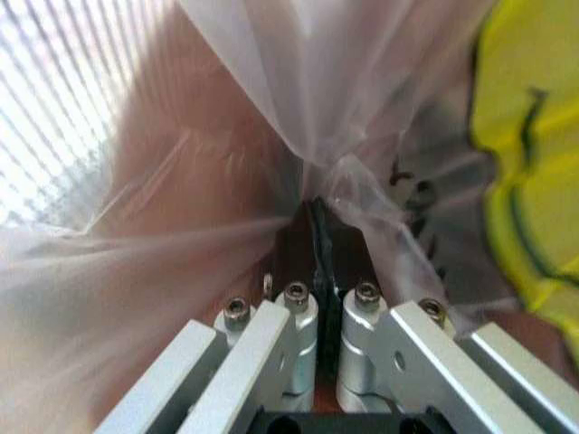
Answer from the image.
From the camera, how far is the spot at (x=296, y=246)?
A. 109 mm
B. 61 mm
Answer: A.
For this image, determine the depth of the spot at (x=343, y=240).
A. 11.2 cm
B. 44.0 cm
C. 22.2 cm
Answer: A.
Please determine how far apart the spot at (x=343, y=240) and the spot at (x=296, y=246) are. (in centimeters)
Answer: 1.8 cm
